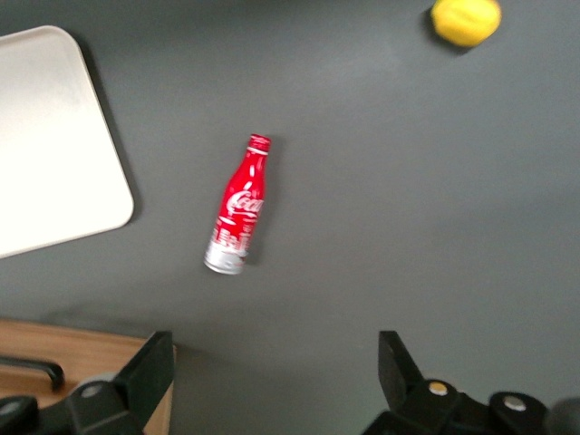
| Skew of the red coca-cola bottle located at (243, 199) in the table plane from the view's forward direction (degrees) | 17 deg |
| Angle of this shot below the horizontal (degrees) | 79 deg |
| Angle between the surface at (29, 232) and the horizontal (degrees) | 11 deg |
